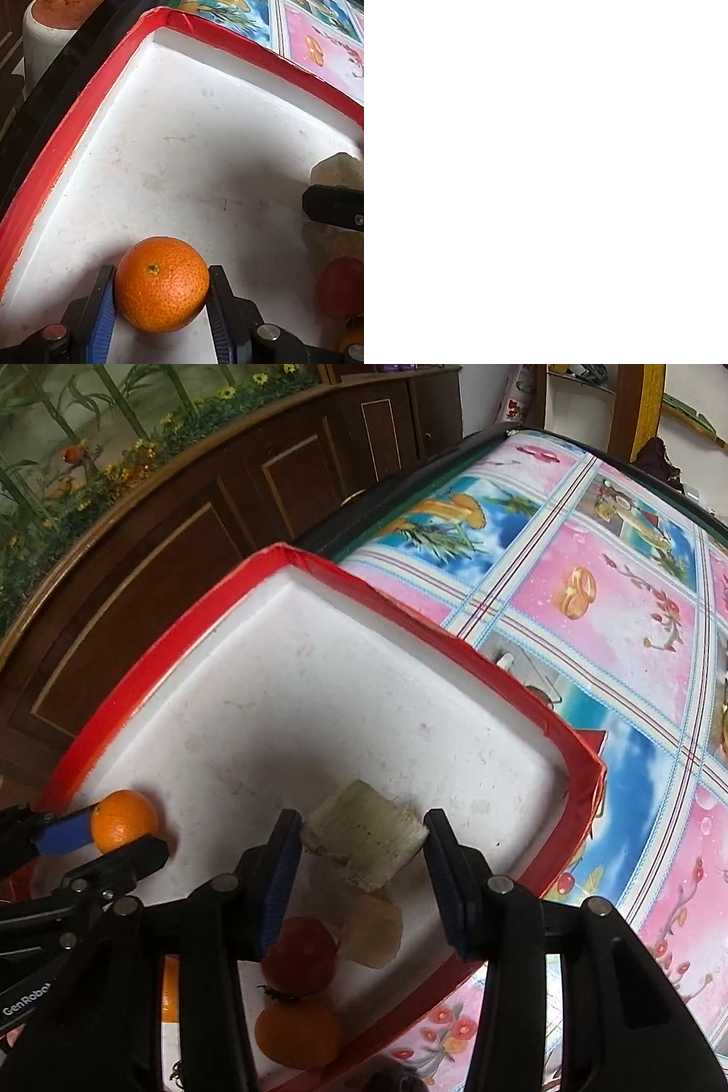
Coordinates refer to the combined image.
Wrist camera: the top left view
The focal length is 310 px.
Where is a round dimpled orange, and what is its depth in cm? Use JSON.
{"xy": [163, 284], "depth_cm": 9.9}
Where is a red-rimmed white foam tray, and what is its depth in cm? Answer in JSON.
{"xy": [116, 134], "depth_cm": 15.7}
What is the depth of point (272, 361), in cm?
6.6
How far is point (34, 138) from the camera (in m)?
0.166
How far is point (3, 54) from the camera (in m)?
1.033
